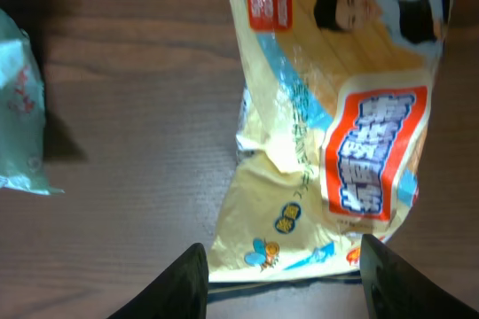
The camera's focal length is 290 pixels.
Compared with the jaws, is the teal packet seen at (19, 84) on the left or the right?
The teal packet seen at (19, 84)? left.
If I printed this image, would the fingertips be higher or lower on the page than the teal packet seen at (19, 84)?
In the image, the fingertips appear lower than the teal packet seen at (19, 84).
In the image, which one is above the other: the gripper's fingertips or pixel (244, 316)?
In the image, the gripper's fingertips are above pixel (244, 316).
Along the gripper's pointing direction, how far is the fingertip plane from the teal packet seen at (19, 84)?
9.8 cm forward.
